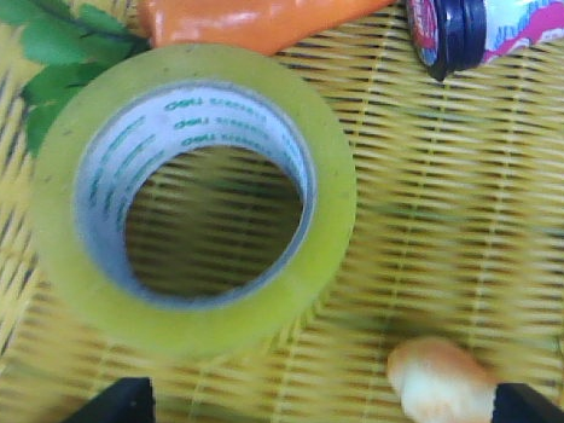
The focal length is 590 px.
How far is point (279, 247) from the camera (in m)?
0.251
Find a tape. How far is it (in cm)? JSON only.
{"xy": [169, 102], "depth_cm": 21.9}
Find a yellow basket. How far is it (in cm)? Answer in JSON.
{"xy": [538, 224], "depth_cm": 25.6}
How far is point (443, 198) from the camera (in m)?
0.259
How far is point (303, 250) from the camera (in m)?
0.202
